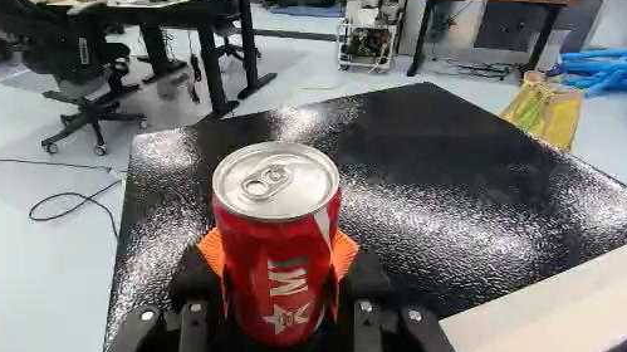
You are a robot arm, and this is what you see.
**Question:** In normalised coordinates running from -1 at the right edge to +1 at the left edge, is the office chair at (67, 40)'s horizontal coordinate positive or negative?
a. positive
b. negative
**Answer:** a.

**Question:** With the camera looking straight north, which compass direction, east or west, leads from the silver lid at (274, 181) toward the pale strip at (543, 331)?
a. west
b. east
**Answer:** b.

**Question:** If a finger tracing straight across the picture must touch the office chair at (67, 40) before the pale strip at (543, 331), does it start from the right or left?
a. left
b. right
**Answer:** a.

